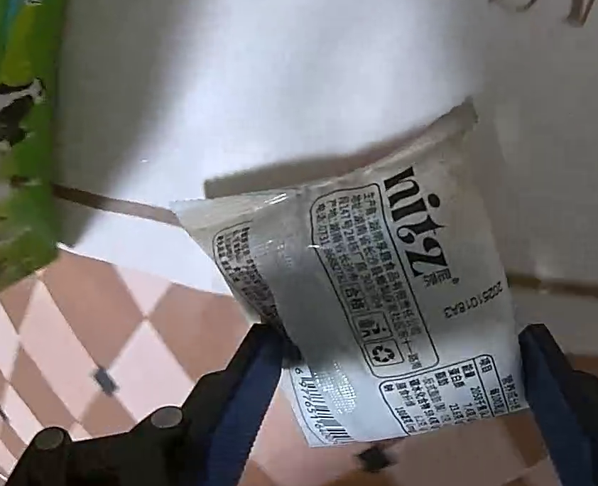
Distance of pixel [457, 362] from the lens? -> 9.5 centimetres
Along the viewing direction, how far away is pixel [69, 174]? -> 11.8 centimetres
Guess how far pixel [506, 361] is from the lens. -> 9.2 centimetres
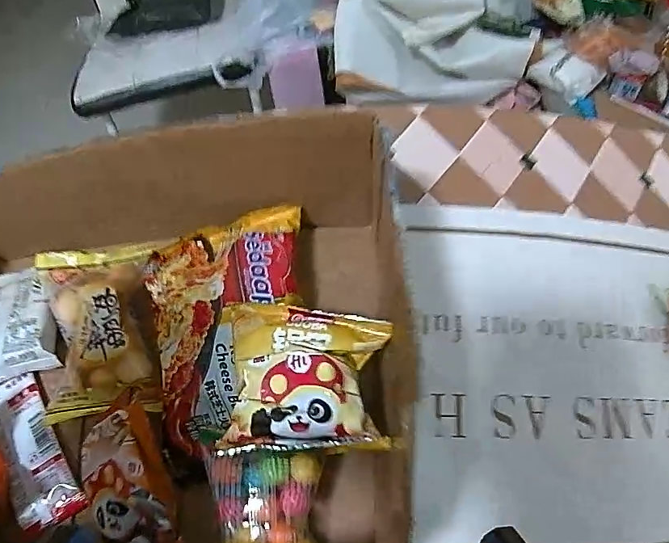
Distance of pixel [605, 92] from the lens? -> 80.4 centimetres
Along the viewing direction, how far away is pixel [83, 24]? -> 99.1 centimetres
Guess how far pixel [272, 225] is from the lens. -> 31.5 centimetres
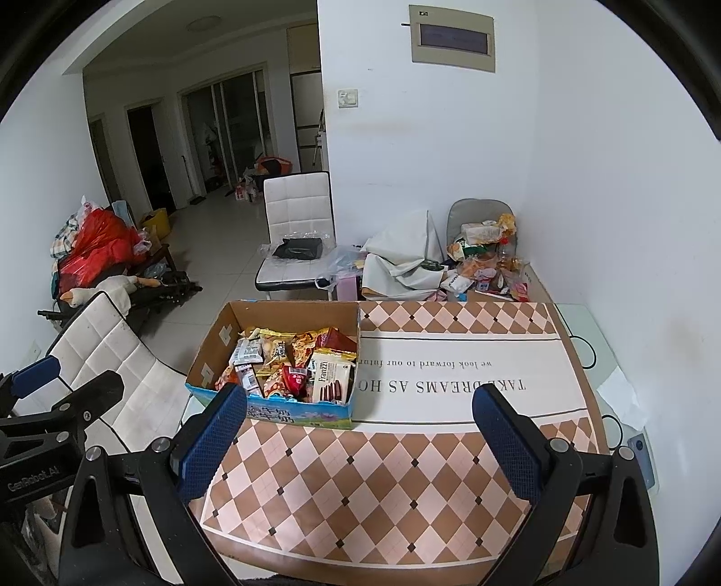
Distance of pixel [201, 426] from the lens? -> 7.8 centimetres
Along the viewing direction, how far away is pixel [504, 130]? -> 96.4 centimetres
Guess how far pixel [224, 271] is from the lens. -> 221.0 centimetres
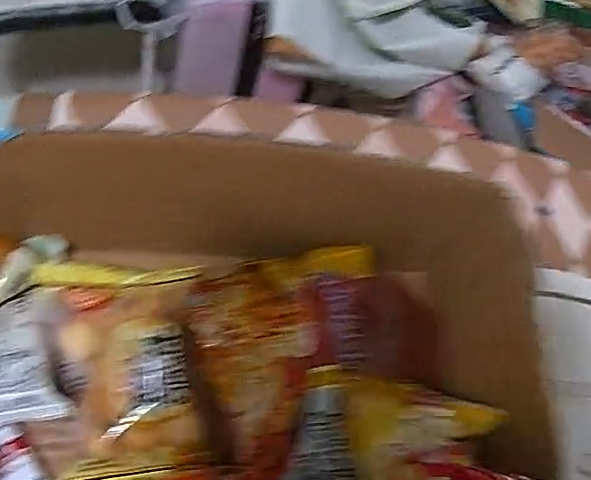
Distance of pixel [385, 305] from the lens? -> 28.7 centimetres
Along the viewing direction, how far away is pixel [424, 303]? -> 35.0 centimetres
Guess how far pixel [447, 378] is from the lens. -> 31.4 centimetres
